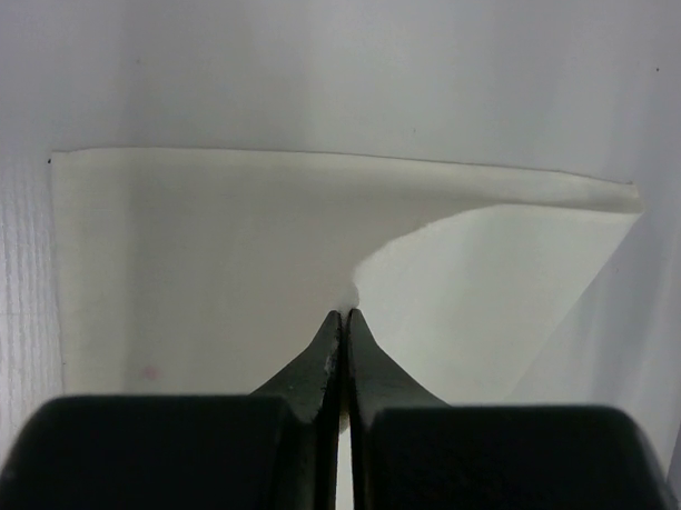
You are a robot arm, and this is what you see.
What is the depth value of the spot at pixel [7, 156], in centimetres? 17.4 centimetres
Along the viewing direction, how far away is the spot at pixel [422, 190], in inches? 11.1 inches
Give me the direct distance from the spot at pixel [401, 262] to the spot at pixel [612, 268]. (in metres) 0.289 metres
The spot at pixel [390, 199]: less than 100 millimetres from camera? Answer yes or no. No
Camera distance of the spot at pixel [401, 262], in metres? 0.285 metres
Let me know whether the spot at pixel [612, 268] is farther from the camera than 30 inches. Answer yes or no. No
